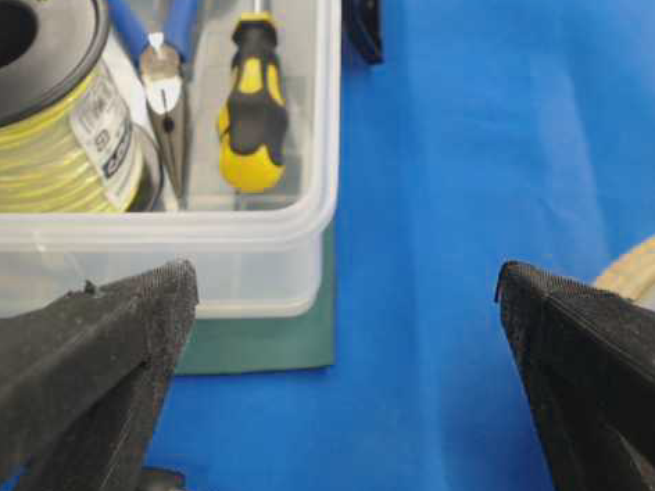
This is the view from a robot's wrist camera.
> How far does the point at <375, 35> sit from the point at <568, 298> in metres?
0.286
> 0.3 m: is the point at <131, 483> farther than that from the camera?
No.
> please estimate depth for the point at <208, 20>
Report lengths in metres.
0.417
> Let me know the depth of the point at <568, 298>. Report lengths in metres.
0.135
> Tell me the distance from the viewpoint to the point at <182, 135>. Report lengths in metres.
0.370
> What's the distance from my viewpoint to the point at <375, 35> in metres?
0.401
